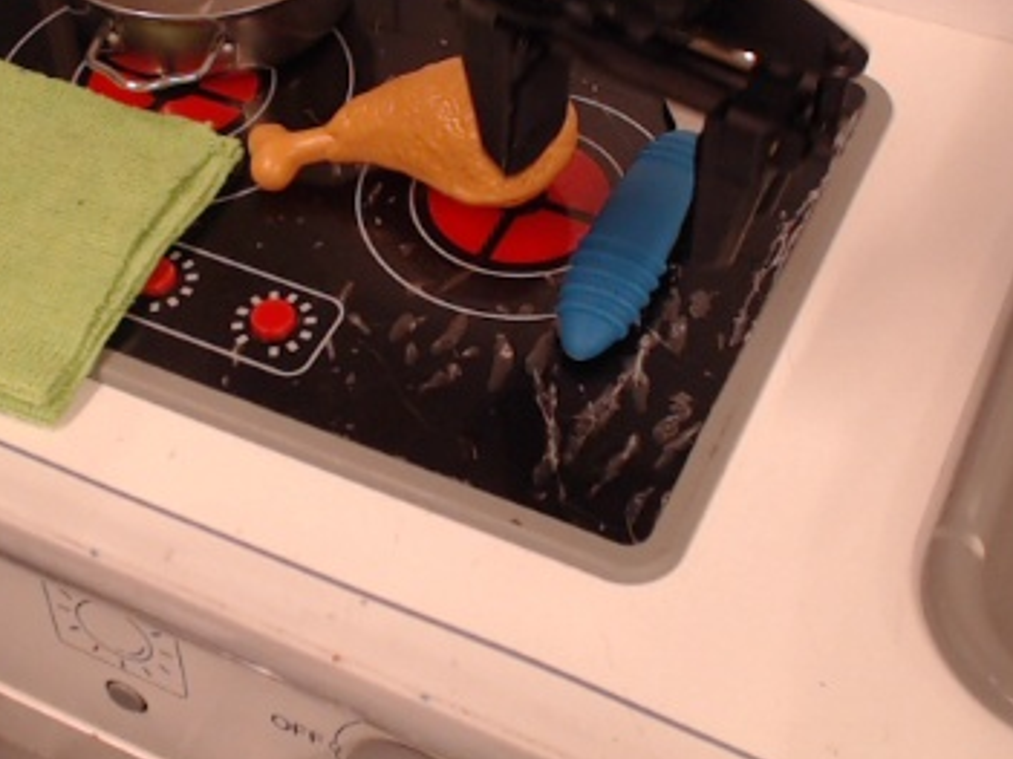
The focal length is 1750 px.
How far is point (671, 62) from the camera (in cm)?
38.9
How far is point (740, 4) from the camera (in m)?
0.37
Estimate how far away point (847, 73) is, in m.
0.36
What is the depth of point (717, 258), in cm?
40.4
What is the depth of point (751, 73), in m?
0.38
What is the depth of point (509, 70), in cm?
40.6
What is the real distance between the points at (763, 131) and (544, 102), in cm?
7.5
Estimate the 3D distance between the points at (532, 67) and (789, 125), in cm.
7.0
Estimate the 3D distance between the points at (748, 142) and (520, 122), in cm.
7.0
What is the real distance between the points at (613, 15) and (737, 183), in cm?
4.6
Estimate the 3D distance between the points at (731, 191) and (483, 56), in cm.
6.7
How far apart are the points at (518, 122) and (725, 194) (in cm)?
6.0
